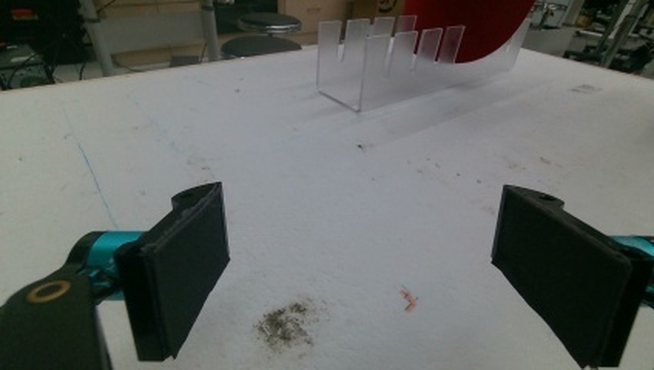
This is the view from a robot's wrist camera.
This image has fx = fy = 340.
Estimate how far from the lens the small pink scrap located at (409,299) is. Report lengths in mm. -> 151
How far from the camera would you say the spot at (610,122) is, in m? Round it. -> 0.34
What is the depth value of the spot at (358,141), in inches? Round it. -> 11
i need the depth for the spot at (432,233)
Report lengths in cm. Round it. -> 19
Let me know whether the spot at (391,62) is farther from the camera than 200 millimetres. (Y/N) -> Y
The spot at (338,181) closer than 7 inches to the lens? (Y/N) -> N
